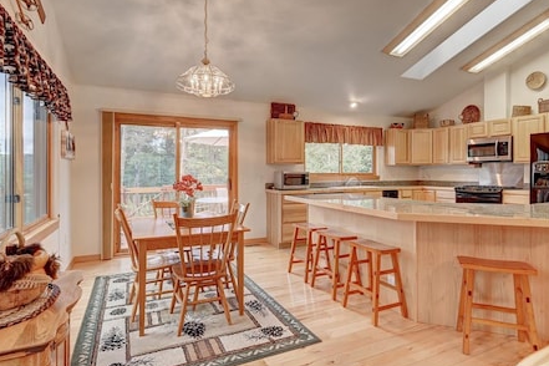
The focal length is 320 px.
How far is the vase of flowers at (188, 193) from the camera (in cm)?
289.1
